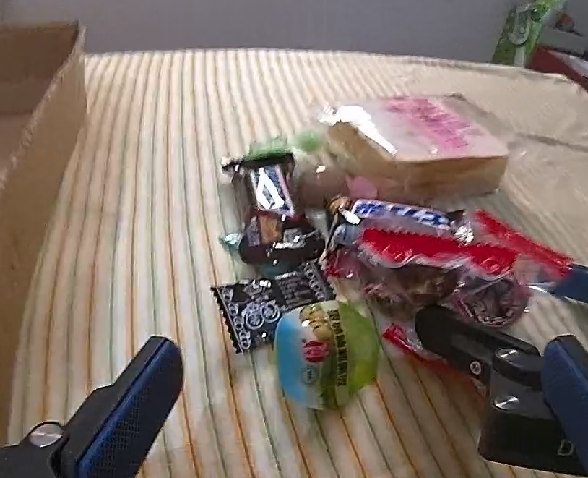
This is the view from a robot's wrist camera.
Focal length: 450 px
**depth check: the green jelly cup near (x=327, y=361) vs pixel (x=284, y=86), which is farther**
Pixel (x=284, y=86) is deeper.

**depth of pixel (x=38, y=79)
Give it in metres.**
The depth is 0.25 m.

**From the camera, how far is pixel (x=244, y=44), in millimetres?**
Its depth is about 790 mm.

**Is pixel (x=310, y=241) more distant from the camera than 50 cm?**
No.

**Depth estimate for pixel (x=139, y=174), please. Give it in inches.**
Close to 9 in.

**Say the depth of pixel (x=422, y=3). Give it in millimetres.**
It's roughly 809 mm from the lens.

